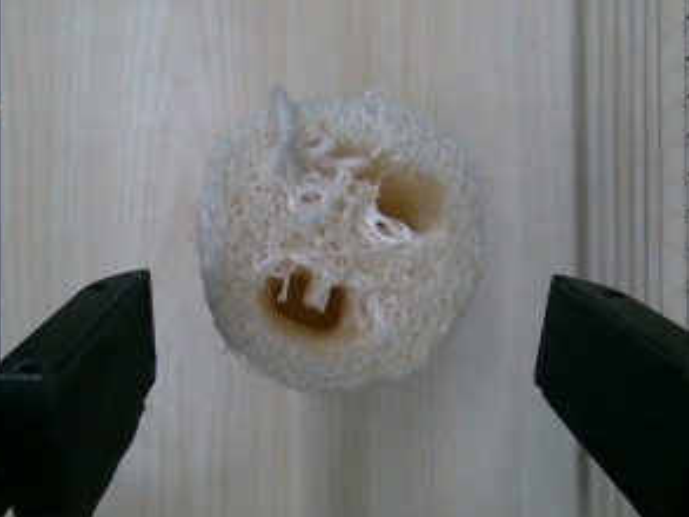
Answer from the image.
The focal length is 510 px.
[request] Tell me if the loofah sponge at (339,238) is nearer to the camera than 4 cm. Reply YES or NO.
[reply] NO
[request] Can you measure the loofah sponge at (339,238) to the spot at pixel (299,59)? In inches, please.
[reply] That's roughly 4.2 in.
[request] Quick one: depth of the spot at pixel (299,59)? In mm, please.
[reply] Around 182 mm.
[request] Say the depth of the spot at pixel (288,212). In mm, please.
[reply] Roughly 99 mm from the viewpoint.
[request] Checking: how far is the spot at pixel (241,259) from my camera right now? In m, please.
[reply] The depth is 0.099 m.
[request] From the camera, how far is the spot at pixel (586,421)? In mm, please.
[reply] 88 mm or so.
